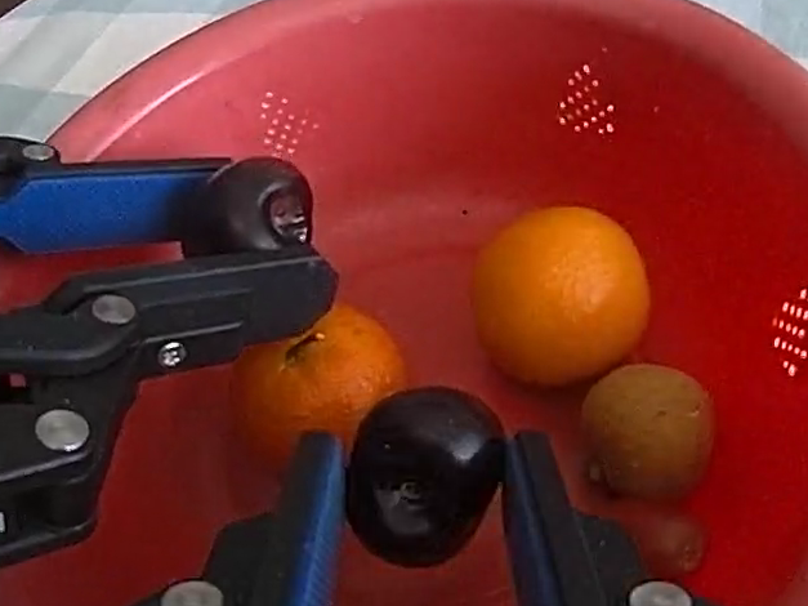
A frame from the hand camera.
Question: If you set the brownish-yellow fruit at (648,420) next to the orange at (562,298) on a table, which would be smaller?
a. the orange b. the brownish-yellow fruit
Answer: b

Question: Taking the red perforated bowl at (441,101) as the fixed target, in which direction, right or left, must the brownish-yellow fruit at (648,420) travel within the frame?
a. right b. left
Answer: b

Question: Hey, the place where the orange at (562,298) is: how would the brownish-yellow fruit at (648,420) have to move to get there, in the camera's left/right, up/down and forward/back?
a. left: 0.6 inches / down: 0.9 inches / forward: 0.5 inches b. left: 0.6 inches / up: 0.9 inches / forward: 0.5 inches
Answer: b

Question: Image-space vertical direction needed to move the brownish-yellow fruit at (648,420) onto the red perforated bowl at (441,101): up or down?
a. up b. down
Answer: a

